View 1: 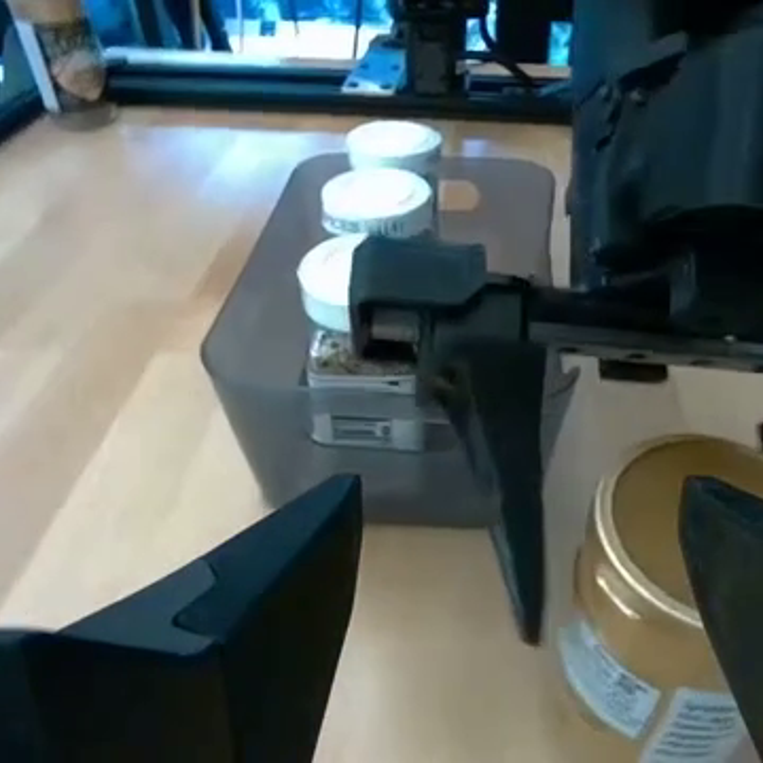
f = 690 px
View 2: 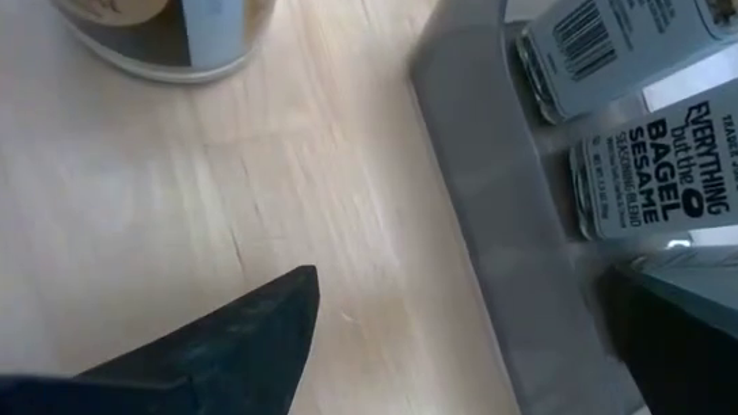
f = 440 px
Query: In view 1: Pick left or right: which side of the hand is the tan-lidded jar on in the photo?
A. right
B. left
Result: A
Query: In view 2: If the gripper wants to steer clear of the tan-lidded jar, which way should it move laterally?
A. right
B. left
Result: A
